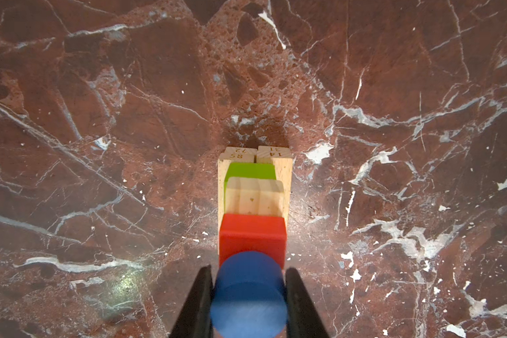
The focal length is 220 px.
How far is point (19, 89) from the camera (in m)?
0.167
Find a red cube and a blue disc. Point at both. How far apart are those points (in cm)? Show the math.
Red cube: at (247, 232), depth: about 9.9 cm
Blue disc: at (249, 315), depth: about 8.2 cm
Difference in the image plane: about 2.3 cm
Depth difference = 9.9 - 8.2 = 1.7 cm
Total distance = sqrt(difference in the image plane^2 + depth difference^2) = sqrt(2.3^2 + 1.7^2) = 2.9 cm
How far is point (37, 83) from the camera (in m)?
0.166
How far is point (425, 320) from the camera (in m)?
0.231
